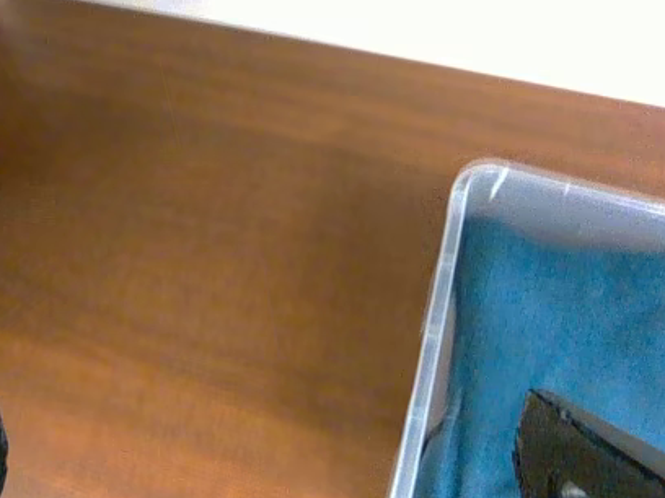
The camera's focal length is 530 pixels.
Query: For alignment with the container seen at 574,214, what lateral step should the arm take? No need to be exact.
Result: Right 227 millimetres
Query: Guess how far the container is from the lens. No need to be exact.
Result: 386 millimetres
Query: Is the tool tip left of the blue garment seen at 592,324? Write 1 for yes and 0 for no.
Result: 1
Query: how far forward along the gripper's pointing direction is the blue garment seen at 592,324 relative to the finger tips
No need to be exact.
Result: 205 millimetres
